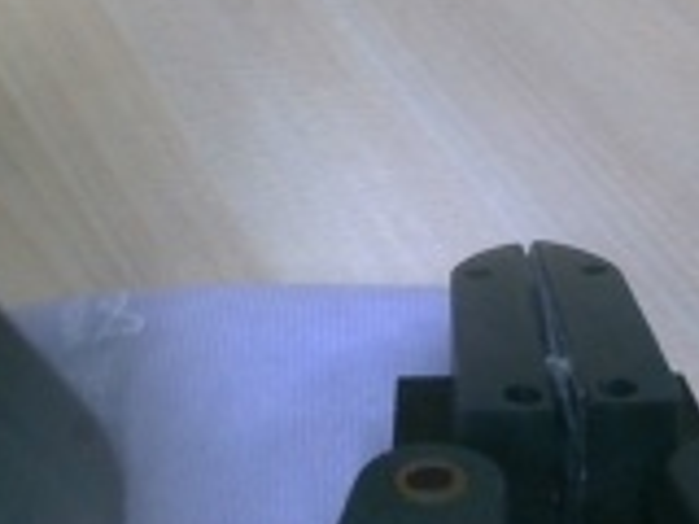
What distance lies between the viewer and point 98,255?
0.154 meters

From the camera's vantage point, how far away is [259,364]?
0.100 m

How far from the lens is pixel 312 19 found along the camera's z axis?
171 millimetres

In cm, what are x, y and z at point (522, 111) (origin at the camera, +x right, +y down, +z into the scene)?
(2.8, -2.4, 15.2)

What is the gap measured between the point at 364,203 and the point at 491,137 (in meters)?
0.023

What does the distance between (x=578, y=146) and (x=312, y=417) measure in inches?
2.86

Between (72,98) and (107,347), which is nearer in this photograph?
(107,347)

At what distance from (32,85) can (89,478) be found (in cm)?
10.5

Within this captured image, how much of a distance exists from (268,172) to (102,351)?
6.0 cm

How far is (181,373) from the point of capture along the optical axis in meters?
0.100

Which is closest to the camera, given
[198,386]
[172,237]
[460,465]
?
[460,465]

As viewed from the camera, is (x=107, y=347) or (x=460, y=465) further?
(x=107, y=347)

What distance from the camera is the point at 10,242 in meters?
0.158

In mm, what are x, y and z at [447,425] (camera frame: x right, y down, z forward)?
(8, 13, 77)

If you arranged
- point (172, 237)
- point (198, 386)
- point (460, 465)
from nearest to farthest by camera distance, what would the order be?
point (460, 465) < point (198, 386) < point (172, 237)

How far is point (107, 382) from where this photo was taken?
0.100 meters

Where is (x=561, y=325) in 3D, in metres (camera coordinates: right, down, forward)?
(0.018, 0.005, 0.081)

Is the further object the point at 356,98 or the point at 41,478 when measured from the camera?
the point at 356,98

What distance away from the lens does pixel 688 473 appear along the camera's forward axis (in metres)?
0.065

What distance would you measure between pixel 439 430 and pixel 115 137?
10.5 cm

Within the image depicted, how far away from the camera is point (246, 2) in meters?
0.176

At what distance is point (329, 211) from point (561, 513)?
0.084 meters

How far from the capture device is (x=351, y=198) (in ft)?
0.492
